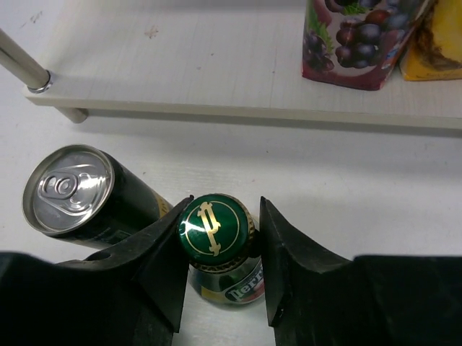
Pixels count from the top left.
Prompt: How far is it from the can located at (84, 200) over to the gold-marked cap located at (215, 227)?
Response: 8.9 centimetres.

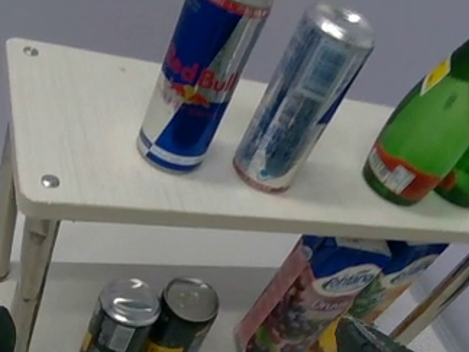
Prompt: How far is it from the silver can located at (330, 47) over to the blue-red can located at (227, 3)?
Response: 7.6 centimetres.

